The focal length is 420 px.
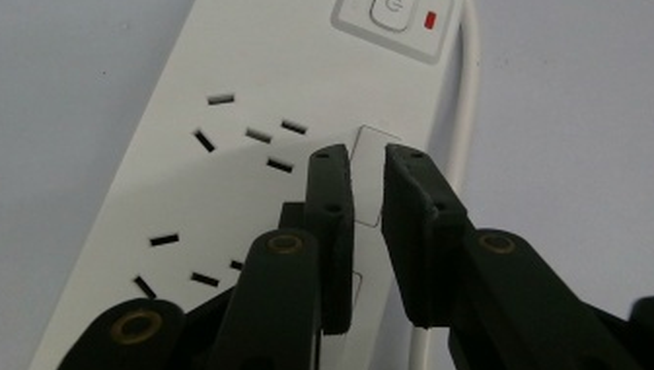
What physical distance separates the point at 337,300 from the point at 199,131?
70 millimetres

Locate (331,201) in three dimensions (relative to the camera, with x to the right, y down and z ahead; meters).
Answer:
(0.001, 0.003, 0.081)

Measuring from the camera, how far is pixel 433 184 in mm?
84

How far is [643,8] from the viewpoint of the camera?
18.9 centimetres

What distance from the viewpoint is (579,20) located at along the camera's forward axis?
18.2cm

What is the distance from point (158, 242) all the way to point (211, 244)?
0.046 ft

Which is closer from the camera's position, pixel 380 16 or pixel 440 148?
pixel 380 16

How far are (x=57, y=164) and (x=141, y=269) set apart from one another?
0.054 meters

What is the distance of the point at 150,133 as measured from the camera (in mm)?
122

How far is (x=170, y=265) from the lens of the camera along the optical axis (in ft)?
0.382

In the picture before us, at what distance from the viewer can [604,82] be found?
0.583 ft

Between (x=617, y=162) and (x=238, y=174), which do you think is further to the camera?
(x=617, y=162)

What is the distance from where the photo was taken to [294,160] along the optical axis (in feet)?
0.416

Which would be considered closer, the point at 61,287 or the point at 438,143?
the point at 61,287

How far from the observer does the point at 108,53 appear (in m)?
0.149

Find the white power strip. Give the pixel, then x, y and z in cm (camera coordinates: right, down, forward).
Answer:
[246,80], at (-2.5, -3.2, 12.9)

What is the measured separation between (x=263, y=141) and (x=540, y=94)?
11.9 centimetres

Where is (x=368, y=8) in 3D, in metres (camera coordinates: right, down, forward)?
(0.014, -0.058, 0.139)
